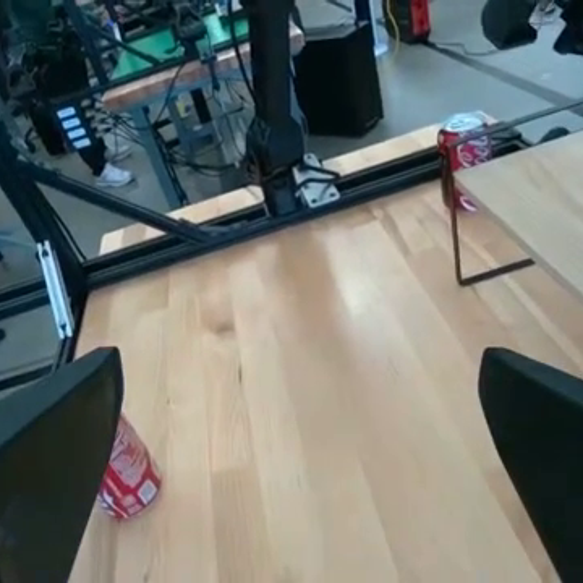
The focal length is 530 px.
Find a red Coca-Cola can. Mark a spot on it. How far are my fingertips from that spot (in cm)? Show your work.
Where the fingertips would meet: at (307, 383), depth ≈ 10.9 cm
Red Coca-Cola can: at (131, 483), depth ≈ 47.8 cm
Forward = object depth - fingertip depth = 47.8 - 10.9 = 36.9 cm
Right of the fingertips ≈ -12.3 cm
Down from the fingertips ≈ 15.4 cm
Straight-line distance = √(forward² + right² + down²) = √(36.9² + (-12.3)² + 15.4²) = 41.8 cm
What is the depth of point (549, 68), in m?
2.98
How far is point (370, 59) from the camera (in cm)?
288.4
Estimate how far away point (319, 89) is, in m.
2.97
